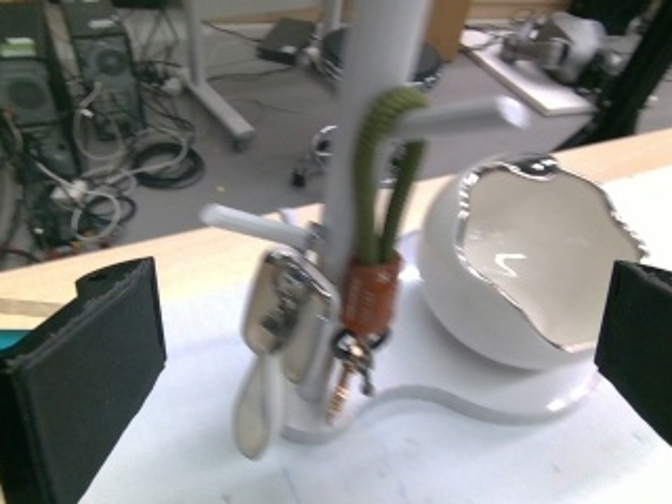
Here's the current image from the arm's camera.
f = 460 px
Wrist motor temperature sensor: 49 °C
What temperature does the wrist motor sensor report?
49 °C

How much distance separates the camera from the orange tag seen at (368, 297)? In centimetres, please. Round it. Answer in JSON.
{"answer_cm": 17}

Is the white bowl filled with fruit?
No, it's empty

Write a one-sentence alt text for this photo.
A white stand with small items hanging from its pegs sits beside a silver-rimmed white bowl, with cables on the floor behind.

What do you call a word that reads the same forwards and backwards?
A palindrome

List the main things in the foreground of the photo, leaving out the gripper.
A white stand with pegs, hanging metal tags, a green cord, a white bowl

